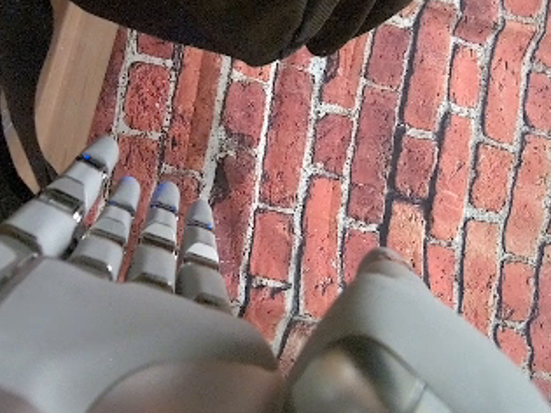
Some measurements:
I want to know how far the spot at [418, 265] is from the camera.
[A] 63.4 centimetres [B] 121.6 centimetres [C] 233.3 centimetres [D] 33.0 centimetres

A

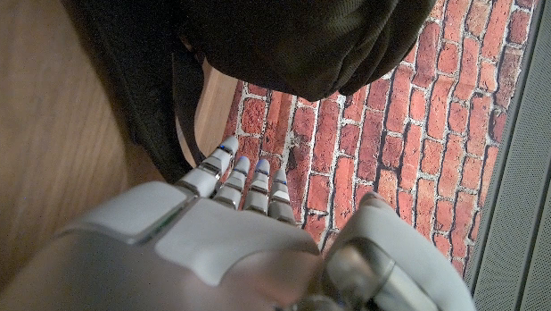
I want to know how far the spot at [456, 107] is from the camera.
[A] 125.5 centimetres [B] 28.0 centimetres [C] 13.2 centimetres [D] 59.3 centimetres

D

